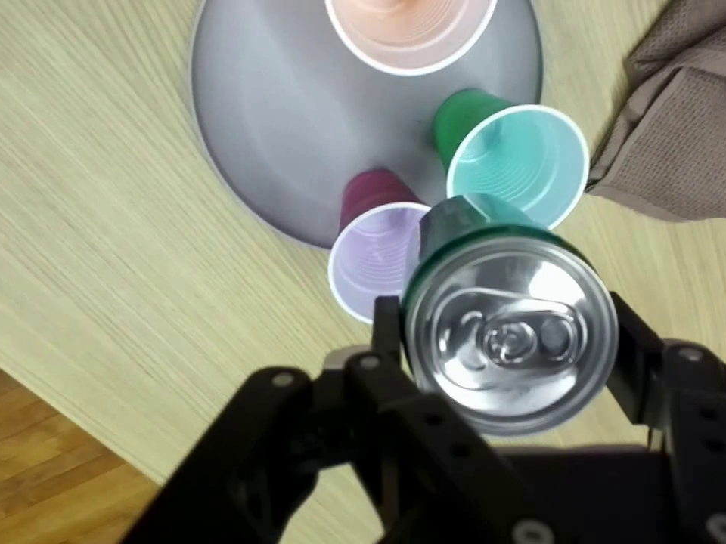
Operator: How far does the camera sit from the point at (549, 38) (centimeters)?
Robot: Estimated at 41.6 centimeters.
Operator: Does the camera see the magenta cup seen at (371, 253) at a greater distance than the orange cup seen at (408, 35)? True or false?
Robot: true
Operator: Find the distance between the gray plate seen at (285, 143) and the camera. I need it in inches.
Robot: Maybe 17.3 inches.
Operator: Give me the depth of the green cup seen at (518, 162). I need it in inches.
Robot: It's roughly 15.9 inches from the lens.
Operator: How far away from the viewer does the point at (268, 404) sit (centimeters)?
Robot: I'd say 10.9 centimeters.
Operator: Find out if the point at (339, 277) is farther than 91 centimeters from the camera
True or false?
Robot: false
